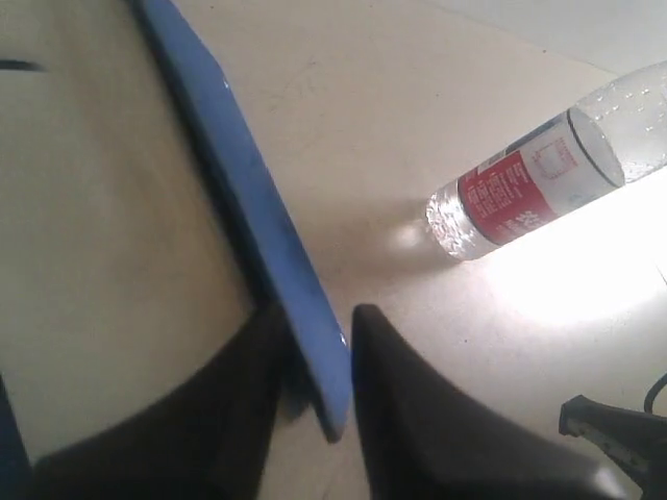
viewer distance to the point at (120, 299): 226 millimetres
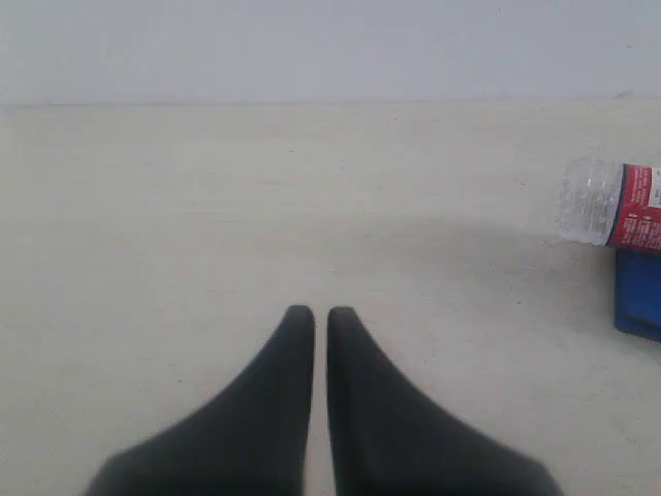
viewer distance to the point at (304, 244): 432 millimetres
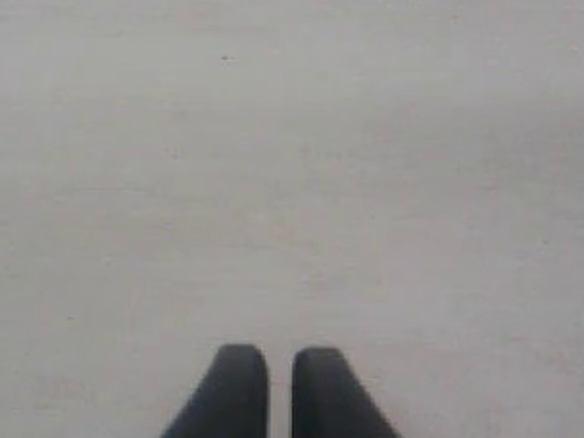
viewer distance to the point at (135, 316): 390 millimetres
